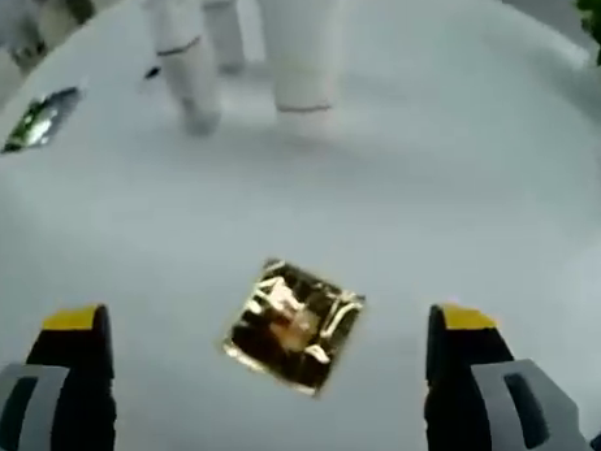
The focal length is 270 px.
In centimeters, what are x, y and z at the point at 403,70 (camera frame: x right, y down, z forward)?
(12.3, -17.0, 26.4)

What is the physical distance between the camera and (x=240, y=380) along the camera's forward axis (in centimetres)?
14.1

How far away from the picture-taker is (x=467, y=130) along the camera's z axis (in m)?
0.225

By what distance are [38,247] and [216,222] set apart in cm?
18.2

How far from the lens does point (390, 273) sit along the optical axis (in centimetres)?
16.9

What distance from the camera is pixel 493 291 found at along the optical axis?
0.526 feet

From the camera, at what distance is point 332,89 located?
0.568 feet

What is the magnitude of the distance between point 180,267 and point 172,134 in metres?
0.127

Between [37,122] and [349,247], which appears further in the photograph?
[37,122]

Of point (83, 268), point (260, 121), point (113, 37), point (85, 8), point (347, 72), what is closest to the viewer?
point (83, 268)

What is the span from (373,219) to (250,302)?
0.320 ft

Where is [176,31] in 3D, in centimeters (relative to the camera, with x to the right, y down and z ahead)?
(-8.1, -12.8, 13.7)

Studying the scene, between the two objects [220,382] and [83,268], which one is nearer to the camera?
[220,382]

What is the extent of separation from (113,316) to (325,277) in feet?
0.478

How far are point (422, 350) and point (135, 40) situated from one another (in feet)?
1.789

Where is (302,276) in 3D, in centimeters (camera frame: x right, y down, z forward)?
(0.2, 3.1, 16.8)

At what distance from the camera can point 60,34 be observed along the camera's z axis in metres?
1.643

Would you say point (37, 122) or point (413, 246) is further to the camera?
point (37, 122)

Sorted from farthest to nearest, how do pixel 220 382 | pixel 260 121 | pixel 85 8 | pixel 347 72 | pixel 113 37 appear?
1. pixel 85 8
2. pixel 113 37
3. pixel 347 72
4. pixel 260 121
5. pixel 220 382

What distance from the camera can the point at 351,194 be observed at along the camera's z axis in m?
0.194

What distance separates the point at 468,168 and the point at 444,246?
0.270ft

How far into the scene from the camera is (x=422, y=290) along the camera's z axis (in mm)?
164

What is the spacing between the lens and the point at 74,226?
0.587 feet
